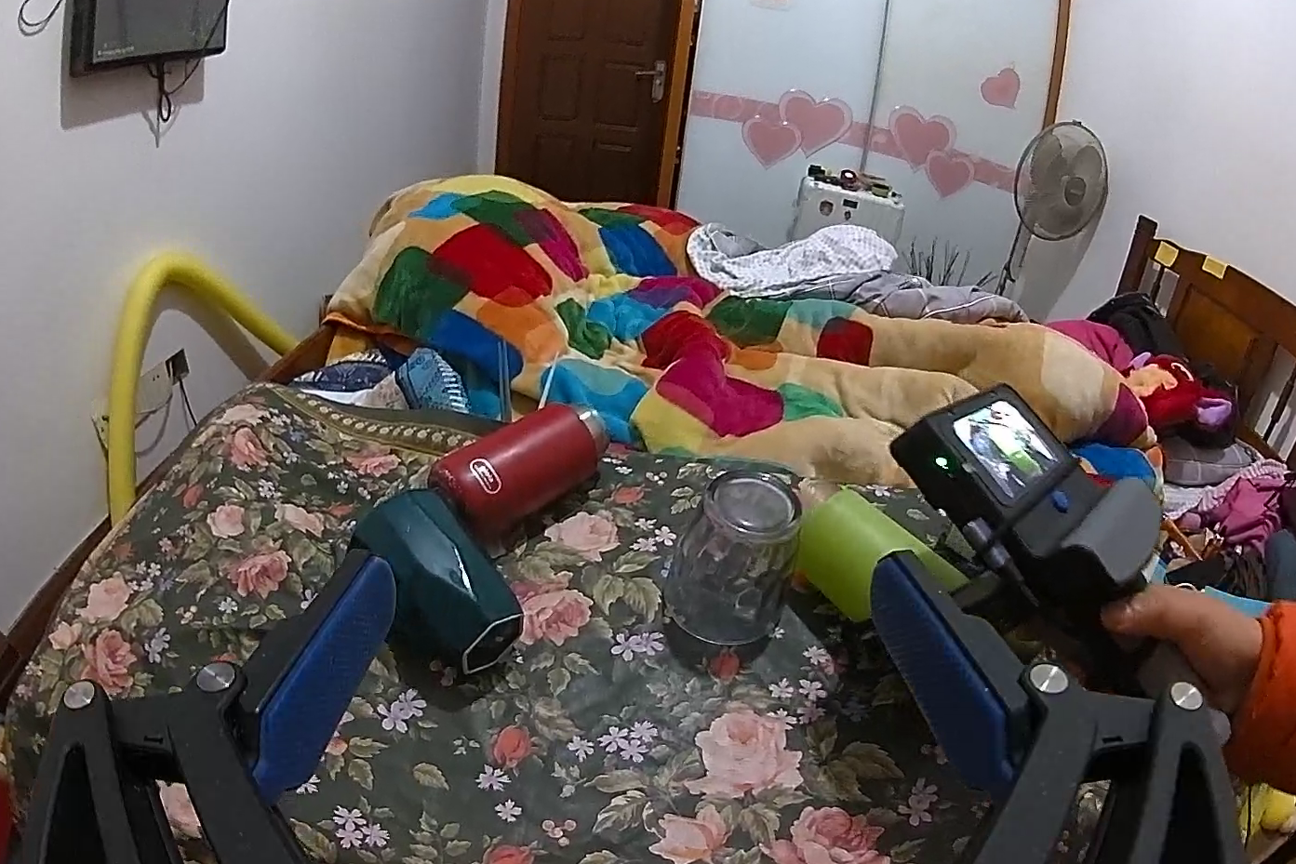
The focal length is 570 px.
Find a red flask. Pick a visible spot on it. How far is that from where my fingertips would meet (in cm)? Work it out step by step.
Where the fingertips would meet: at (632, 543), depth: about 13.1 cm
Red flask: at (521, 474), depth: about 35.6 cm
Ahead = object depth - fingertip depth = 35.6 - 13.1 = 22.5 cm
Right of the fingertips: about -7.0 cm
Down from the fingertips: about 1.6 cm
Total distance = sqrt(ahead^2 + right^2 + down^2) = sqrt(22.5^2 + (-7.0)^2 + 1.6^2) = 23.6 cm
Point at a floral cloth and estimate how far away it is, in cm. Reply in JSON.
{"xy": [595, 800], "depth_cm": 22.4}
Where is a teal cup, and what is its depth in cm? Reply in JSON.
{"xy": [437, 595], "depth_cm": 25.9}
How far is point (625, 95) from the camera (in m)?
2.53
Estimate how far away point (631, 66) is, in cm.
245.5
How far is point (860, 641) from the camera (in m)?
0.31
